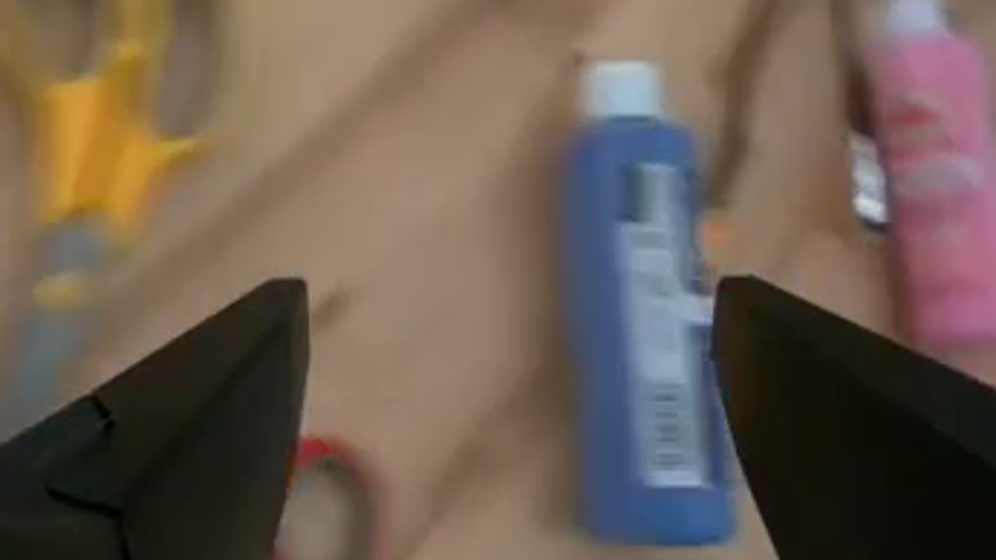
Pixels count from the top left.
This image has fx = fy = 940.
In image pixels, stepping by dx = x of the pink bottle at pixel column 936, row 186 minus x of the blue-and-white tube moves you which way, right or left?
right
If a robot correctly reported which side of the pink bottle at pixel column 936, row 186 the blue-and-white tube is on, what did it report, left or right?
left
